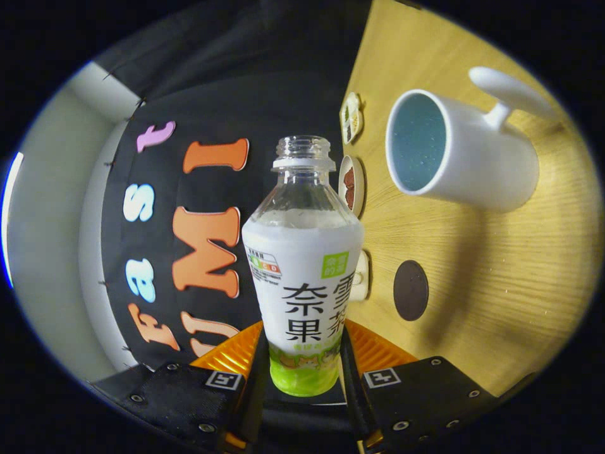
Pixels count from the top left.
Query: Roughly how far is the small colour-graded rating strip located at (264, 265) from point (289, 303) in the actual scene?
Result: 2.3 centimetres
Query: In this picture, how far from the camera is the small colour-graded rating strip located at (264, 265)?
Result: 8.5 centimetres
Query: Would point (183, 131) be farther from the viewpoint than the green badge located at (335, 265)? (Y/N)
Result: Y
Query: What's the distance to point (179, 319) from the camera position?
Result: 68.7 centimetres
